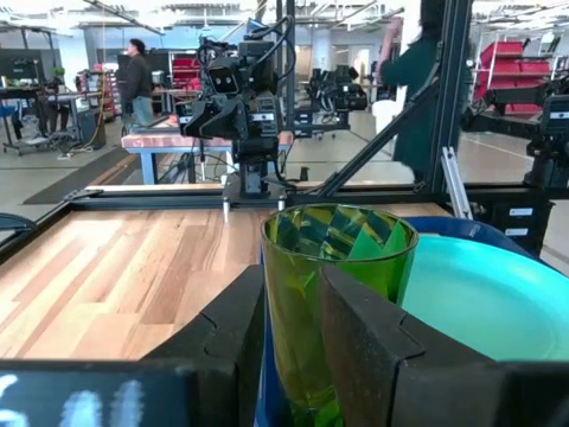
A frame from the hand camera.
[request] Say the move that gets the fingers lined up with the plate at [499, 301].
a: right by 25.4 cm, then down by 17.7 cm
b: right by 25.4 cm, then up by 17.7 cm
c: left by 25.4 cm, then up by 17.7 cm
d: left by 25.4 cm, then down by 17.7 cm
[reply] a
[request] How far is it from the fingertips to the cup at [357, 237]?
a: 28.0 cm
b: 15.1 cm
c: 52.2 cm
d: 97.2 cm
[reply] b
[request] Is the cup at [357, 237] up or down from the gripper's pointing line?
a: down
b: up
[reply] a
